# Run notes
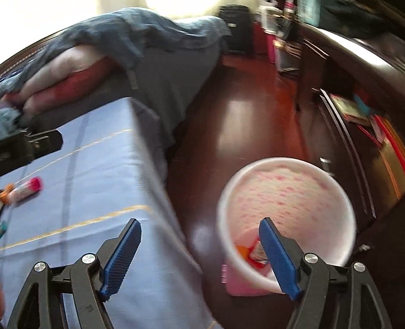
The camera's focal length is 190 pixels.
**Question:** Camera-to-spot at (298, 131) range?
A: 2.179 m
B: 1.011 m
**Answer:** B

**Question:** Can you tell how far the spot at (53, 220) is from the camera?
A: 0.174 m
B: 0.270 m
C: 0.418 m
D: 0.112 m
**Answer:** A

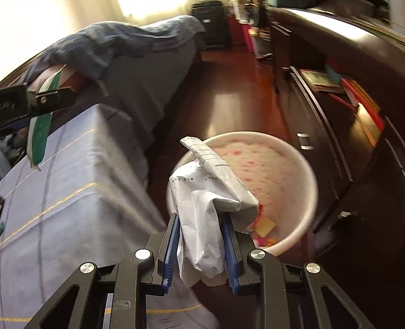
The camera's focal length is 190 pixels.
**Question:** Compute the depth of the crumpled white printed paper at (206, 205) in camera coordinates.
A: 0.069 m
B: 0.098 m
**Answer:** B

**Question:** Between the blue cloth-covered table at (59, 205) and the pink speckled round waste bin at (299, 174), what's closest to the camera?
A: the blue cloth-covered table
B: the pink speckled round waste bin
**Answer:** A

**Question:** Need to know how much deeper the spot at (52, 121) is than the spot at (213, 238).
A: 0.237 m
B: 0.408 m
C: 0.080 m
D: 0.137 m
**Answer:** B

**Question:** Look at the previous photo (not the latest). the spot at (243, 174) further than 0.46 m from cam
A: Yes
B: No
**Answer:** B

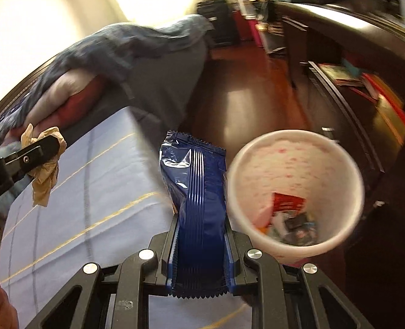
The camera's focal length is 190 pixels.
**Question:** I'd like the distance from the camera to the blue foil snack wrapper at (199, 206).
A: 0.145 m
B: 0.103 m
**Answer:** B

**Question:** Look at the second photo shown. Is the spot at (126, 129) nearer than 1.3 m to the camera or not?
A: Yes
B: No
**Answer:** A

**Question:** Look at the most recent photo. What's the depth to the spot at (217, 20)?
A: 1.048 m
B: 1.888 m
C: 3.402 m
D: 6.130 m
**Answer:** B

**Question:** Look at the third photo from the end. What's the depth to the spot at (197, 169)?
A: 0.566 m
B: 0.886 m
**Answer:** B

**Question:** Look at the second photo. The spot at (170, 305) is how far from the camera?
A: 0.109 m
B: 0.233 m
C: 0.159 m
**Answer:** B

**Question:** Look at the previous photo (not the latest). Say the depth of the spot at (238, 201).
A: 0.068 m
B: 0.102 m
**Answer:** B

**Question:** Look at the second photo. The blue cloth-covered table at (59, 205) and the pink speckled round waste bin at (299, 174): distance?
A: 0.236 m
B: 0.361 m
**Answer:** B

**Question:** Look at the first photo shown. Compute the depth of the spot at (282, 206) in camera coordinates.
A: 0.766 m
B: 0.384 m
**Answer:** B

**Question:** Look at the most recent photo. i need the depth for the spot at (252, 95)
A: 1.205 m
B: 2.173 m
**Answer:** A

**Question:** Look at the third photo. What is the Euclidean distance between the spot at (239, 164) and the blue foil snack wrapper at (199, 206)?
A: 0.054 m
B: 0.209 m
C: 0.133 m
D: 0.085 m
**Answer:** B

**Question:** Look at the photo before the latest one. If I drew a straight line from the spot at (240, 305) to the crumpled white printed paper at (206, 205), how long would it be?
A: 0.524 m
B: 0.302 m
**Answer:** A

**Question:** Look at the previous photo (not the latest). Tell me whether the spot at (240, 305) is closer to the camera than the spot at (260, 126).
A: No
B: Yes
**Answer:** B

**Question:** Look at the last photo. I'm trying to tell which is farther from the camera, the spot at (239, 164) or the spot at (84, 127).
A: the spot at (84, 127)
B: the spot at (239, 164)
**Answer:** A

